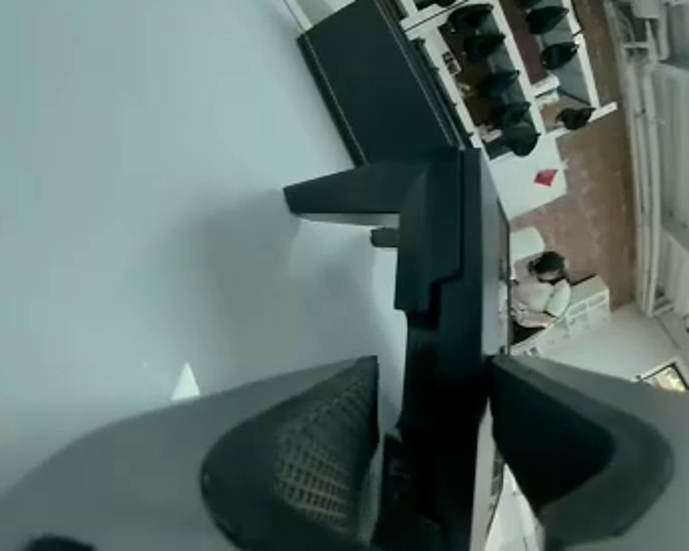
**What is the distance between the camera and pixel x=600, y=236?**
The camera is 285.0 cm from pixel x=600, y=236.

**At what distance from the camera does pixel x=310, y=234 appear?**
17.4 cm from the camera.

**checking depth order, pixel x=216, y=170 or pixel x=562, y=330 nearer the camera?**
Pixel x=216, y=170 is in front.

